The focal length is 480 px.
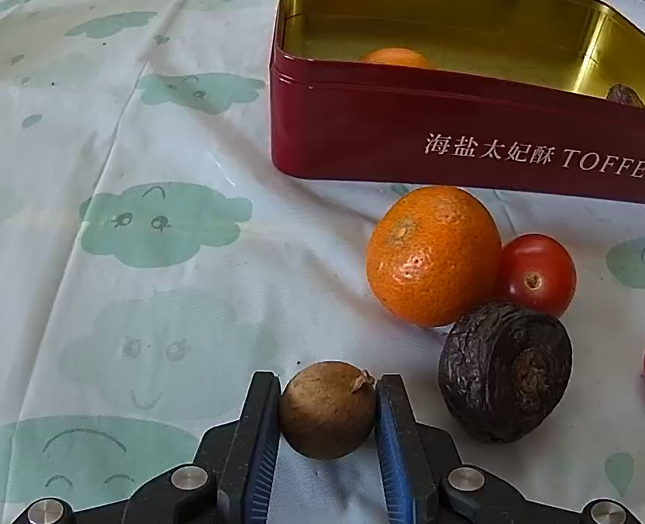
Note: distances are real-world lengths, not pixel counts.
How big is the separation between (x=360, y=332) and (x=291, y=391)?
0.042 m

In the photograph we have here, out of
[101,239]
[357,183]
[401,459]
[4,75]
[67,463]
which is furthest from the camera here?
[4,75]

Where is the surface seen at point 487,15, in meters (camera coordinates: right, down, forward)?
(0.118, -0.177, 0.296)

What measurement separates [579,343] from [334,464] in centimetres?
9.3

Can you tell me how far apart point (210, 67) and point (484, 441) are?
0.232 m

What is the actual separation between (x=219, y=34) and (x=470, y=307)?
244 millimetres

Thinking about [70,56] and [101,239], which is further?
[70,56]

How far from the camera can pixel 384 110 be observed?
164 mm

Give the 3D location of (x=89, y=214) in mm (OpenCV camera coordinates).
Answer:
(-92, -19, 171)

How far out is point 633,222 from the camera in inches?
7.44

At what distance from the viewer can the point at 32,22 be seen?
0.306m

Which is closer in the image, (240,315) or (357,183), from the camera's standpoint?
(240,315)

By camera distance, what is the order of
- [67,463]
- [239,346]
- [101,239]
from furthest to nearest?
[101,239]
[239,346]
[67,463]

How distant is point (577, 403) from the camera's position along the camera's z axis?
0.131 m

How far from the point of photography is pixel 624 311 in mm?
156

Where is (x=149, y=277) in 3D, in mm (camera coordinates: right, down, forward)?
(-59, 5, 154)

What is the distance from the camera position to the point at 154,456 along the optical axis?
116 millimetres

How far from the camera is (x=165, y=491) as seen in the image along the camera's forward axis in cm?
7.0

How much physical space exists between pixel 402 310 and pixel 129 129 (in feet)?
0.511

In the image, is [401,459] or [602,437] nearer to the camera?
[401,459]

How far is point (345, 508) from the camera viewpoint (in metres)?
0.111

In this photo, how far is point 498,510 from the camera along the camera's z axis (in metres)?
0.065
